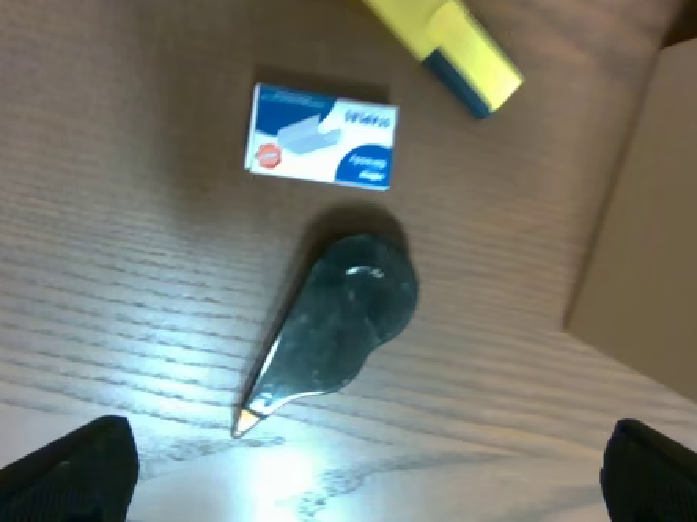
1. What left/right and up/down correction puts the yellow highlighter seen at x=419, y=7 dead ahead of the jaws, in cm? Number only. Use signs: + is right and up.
2.0, 7.5
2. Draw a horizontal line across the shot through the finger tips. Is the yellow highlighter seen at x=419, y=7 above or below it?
above
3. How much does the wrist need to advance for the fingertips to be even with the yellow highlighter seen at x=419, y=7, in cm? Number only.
13.7
